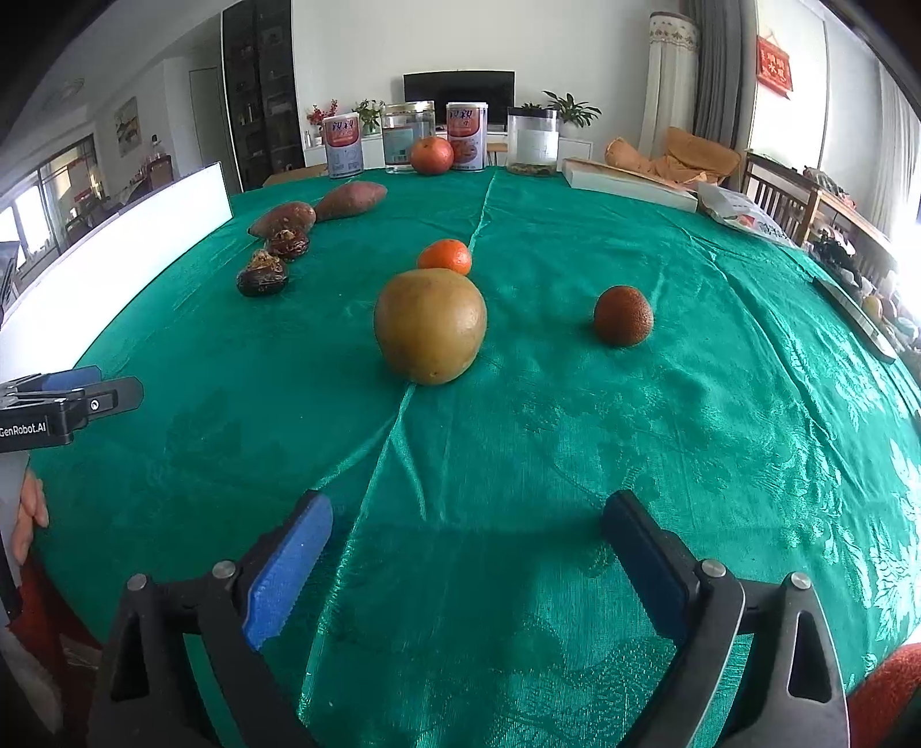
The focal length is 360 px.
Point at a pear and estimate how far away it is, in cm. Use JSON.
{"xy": [430, 326], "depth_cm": 12.7}
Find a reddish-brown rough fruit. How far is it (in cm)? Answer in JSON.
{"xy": [623, 316], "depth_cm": 15.9}
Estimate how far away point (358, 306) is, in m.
0.201
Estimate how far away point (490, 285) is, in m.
0.215
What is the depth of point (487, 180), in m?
0.431
